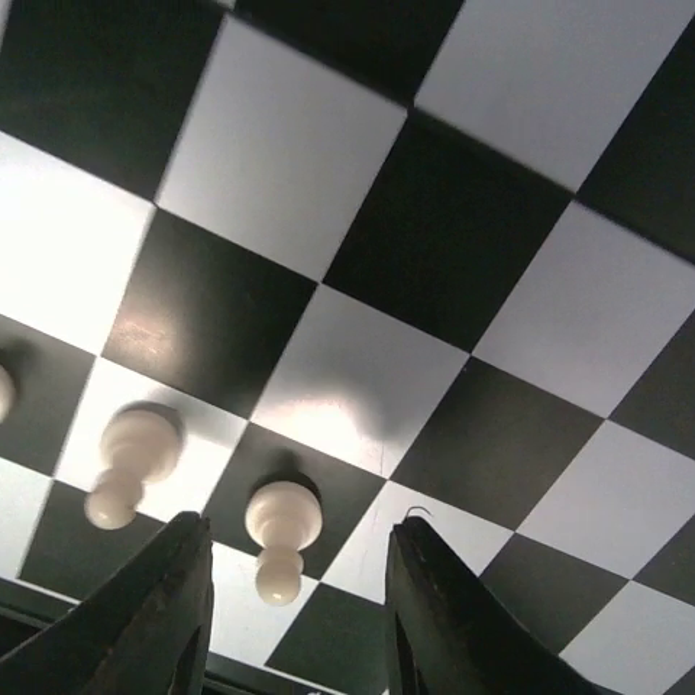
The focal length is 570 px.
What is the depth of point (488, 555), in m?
0.126
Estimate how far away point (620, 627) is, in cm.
13.4
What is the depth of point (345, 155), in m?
0.094
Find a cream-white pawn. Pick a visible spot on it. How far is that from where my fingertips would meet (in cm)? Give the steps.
Where the fingertips would meet: pixel (305, 547), depth ≈ 9.5 cm
Cream-white pawn: pixel (284, 520), depth ≈ 11.3 cm
Ahead = object depth − fingertip depth = 11.3 − 9.5 = 1.8 cm
Right of the fingertips ≈ -0.4 cm
Down from the fingertips ≈ 0.1 cm
Distance = √(ahead² + right² + down²) = √(1.8² + (-0.4)² + 0.1²) = 1.8 cm
